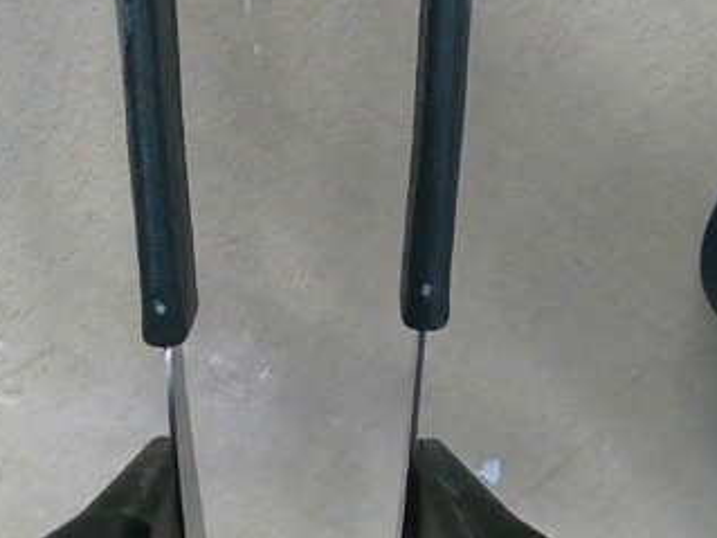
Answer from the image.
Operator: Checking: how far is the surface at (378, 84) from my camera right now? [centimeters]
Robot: 16.6 cm
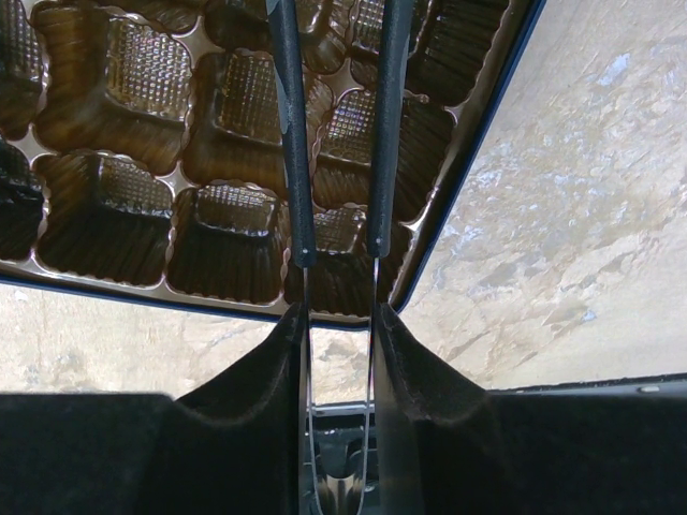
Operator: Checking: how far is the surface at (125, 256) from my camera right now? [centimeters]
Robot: 17.8 cm
